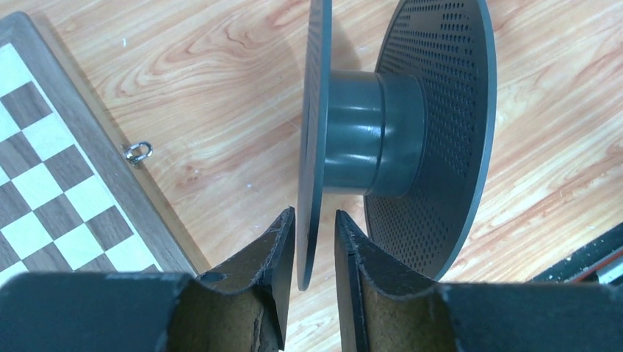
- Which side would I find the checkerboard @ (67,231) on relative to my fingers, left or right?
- In the photo, the checkerboard @ (67,231) is found to the left of the gripper.
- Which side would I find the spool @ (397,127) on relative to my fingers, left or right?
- In the photo, the spool @ (397,127) is found to the right of the gripper.
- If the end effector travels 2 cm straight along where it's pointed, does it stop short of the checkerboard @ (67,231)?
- Yes
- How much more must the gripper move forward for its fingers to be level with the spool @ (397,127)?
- The axial distance from the jaws to the spool @ (397,127) is 6.0 cm.
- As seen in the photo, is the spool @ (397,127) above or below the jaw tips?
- The spool @ (397,127) appears above the jaw tips in the photo.
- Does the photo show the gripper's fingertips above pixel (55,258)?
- Yes.
